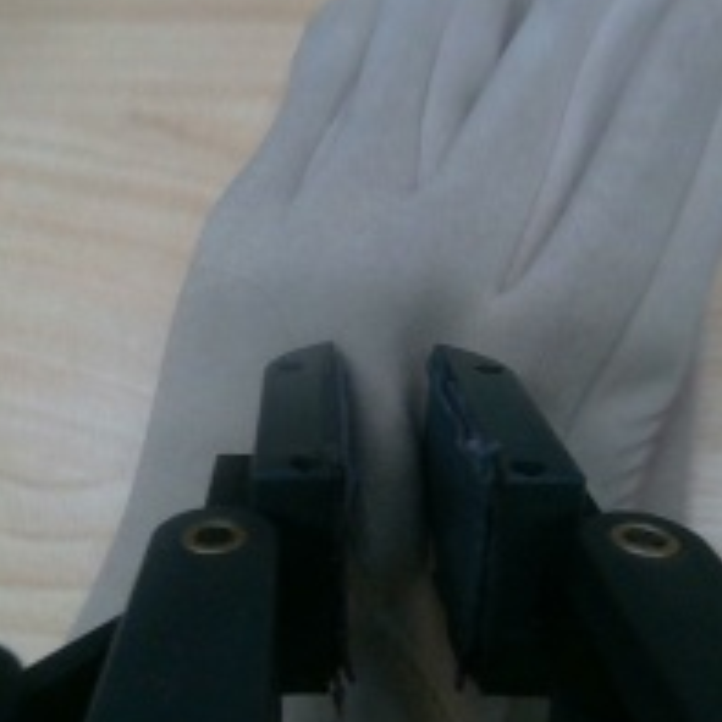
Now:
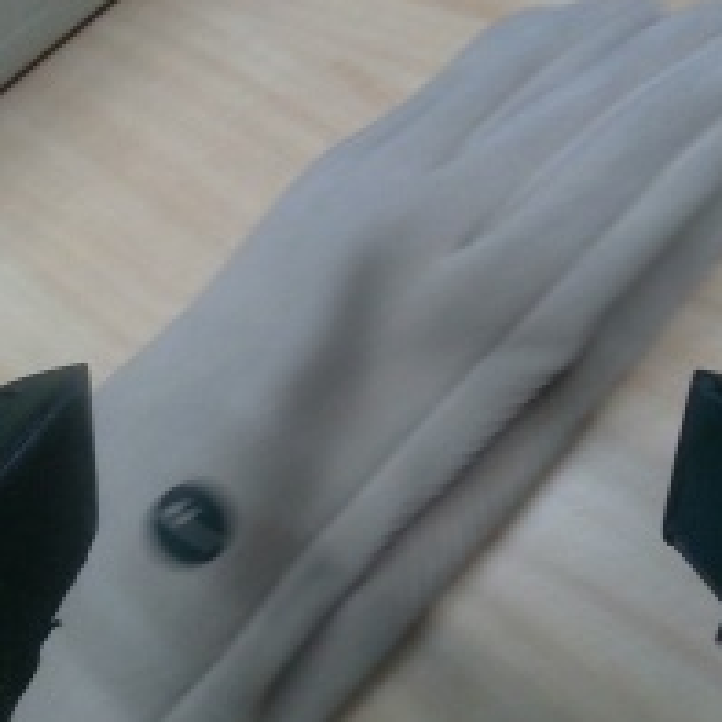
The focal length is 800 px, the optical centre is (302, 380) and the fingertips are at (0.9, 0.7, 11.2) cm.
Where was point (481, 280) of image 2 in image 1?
[557, 323]
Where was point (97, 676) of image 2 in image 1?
out of view
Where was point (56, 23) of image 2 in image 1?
out of view
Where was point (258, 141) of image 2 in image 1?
[75, 241]
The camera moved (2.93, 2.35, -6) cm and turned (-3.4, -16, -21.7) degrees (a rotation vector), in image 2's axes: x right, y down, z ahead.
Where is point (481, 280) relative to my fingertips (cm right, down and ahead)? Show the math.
In image 1: (557, 323)
Lens distortion: small
Corrected for the turn = (557, 323) rotated by (3.4, 16, 21.7) degrees = (844, 424)
Disparity in x = 844 - 481 = 363 px
Pixels from centre = 844 - 302 = 542 px
Depth = (focal length * move right - pixels from centre * move ahead) / disparity = (800 * 2.93 - 542 * (-6)) / 363 = (2344 - (-3252)) / 363 = 5596 / 363 = 15.4 cm
Right of the camera = (x - centre x) * depth / focal length = (481 - 302) * 15.4 / 800 = 3.4 cm
Down from the camera = (y - centre y) * depth / focal length = (280 - 380) * 15.4 / 800 = -1.9 cm
From the fingertips = (right, down, depth) - fingertips = (3.4, -1.9, 15.4) - (0.9, 0.7, 11.2) = (2.5, -2.6, 4.2) cm
Would the fingertips close on that exact spot? no
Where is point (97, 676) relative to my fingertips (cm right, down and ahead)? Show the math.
In image 1: out of view, so can't triangulate
Estimated depth: about 15.4 cm
Right of the camera = (x - centre x) * depth / focal length = (97 - 302) * 15.4 / 800 = -3.9 cm
Down from the camera = (y - centre y) * depth / focal length = (676 - 380) * 15.4 / 800 = 5.7 cm
From the fingertips = (right, down, depth) - fingertips = (-3.9, 5.7, 15.4) - (0.9, 0.7, 11.2) = (-4.8, 5.0, 4.2) cm
Would the fingertips close on that exact spot? no
